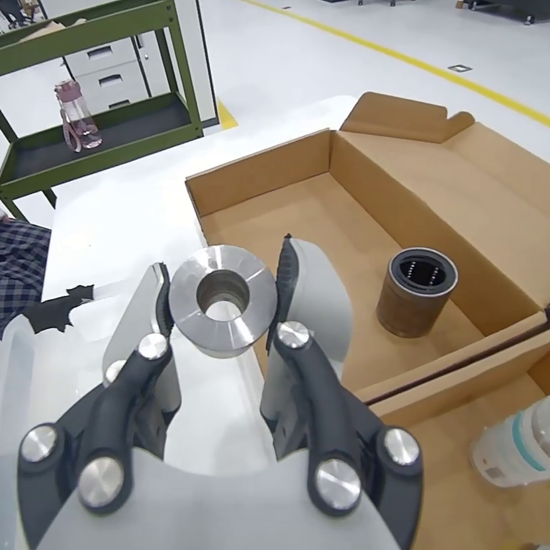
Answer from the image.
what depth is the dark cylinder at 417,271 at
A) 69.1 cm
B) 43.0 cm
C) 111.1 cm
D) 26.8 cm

D) 26.8 cm

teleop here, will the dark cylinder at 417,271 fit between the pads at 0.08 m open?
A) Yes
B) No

A) Yes

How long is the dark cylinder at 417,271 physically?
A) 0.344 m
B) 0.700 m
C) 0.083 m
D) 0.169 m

C) 0.083 m

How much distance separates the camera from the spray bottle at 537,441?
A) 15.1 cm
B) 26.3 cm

A) 15.1 cm

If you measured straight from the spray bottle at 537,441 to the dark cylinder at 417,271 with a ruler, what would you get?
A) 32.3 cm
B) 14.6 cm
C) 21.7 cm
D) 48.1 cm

B) 14.6 cm

